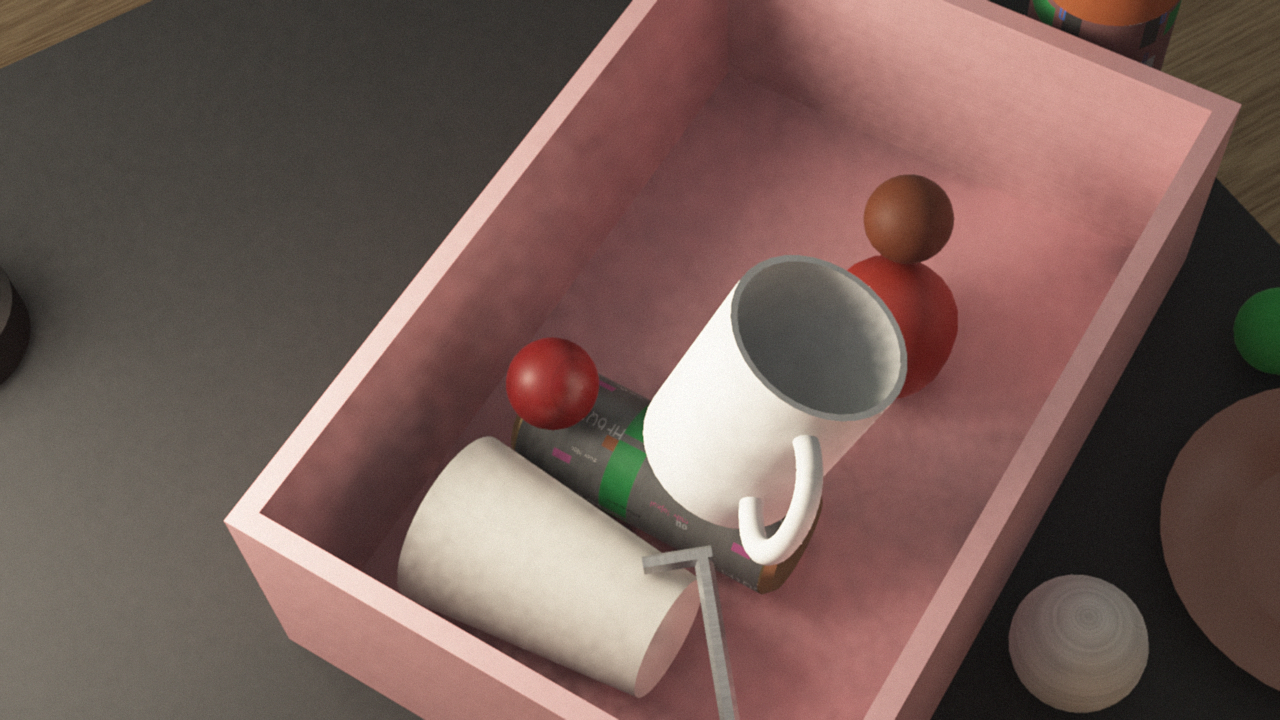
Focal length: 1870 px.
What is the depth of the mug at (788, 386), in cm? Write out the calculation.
Physical size ≈ 11.6 cm
Edge pixels: (695, 514), (864, 283)
Size in pixels = √((864 - 695)² + (514 - 283)²) = 286 px
Distance from the camera = focal length · physical size / size in pixels = 1870 · 11.6 / 286 = 75.8 cm
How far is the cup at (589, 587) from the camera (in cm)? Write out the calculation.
Physical size ≈ 12.4 cm
Edge pixels: (421, 503), (686, 635)
Size in pixels = √((686 - 421)² + (635 - 503)²) = 296 px
Distance from the camera = focal length · physical size / size in pixels = 1870 · 12.4 / 296 = 78.3 cm
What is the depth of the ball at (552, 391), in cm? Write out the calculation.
Physical size ≈ 3.9 cm
Edge pixels: (552, 337), (552, 429)
Size in pixels = 429 - 337 = 92 px
Distance from the camera = focal length · physical size / size in pixels = 1870 · 3.9 / 92 = 79.3 cm
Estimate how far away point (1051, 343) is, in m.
0.881
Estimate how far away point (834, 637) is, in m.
0.811
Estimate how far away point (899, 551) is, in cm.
83.0
